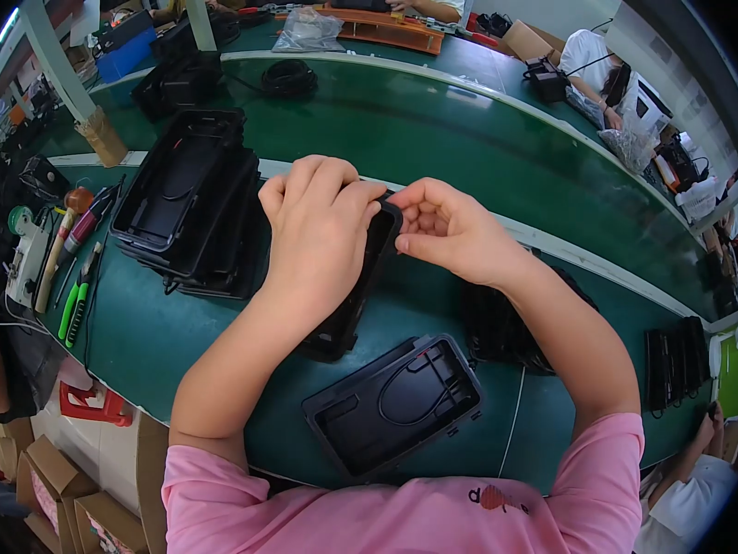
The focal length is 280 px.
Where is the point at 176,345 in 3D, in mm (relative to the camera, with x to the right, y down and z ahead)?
(-280, 101, 334)

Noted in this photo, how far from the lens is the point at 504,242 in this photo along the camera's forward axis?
8.53 inches

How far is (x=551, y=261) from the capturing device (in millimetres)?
410

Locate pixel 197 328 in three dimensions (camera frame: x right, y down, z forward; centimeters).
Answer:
(-24.0, 7.3, 33.9)

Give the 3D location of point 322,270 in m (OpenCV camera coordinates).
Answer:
(-0.031, -0.004, 0.186)

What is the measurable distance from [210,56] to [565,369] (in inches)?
34.75

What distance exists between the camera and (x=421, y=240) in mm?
234

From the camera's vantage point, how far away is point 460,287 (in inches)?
14.02

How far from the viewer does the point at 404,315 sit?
36.2 centimetres

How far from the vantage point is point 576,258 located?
42.1cm

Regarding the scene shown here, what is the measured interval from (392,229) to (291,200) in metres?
0.095

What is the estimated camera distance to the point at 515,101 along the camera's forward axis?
0.580 metres

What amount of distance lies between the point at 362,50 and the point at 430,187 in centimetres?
65.7

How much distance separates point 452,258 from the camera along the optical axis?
0.220 m

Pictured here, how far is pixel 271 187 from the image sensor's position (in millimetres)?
201
